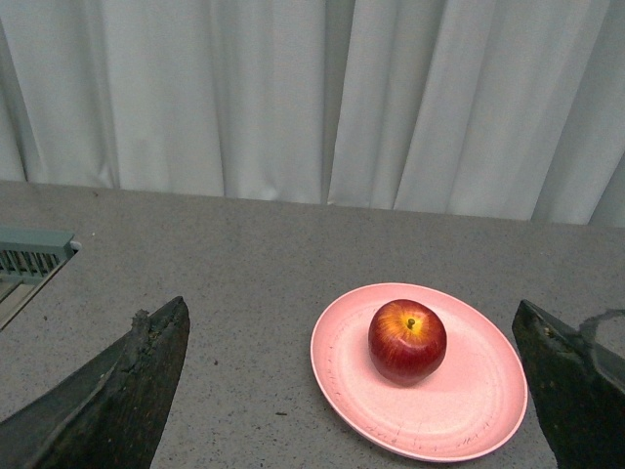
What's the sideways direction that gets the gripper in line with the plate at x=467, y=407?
Right.
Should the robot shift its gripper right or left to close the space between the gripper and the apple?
Right.
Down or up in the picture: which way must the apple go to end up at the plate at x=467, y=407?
Down.
